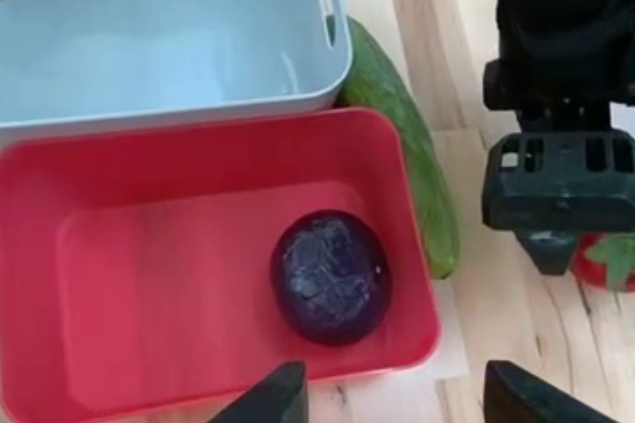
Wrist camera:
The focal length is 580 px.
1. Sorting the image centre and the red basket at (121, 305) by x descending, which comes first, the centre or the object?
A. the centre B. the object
A. the centre
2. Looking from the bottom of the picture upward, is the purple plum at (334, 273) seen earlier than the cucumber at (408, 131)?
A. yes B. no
A. yes
